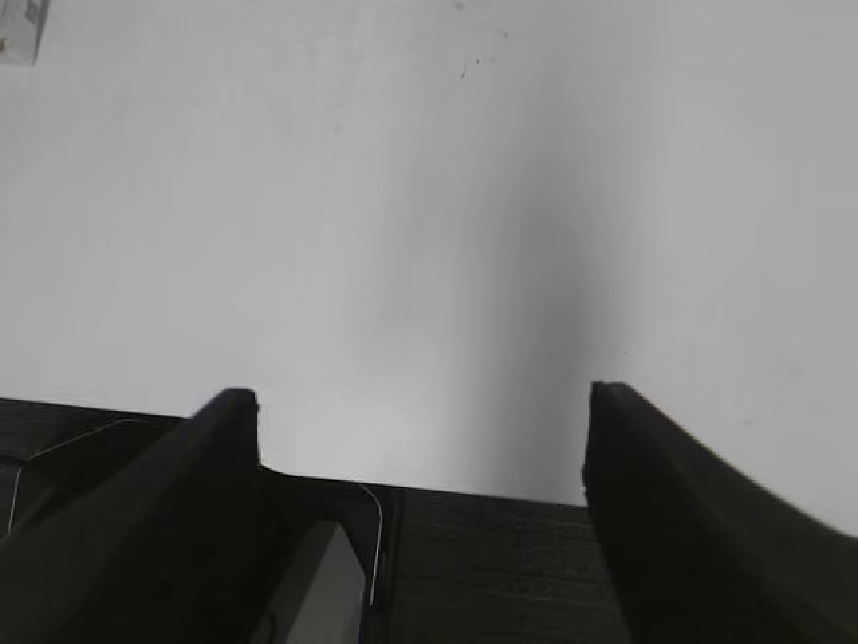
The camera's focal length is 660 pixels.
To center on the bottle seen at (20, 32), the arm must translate left.
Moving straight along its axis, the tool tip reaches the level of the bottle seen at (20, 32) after 27.5 centimetres.
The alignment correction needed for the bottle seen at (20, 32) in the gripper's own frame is 20.4 centimetres left and 5.6 centimetres up.
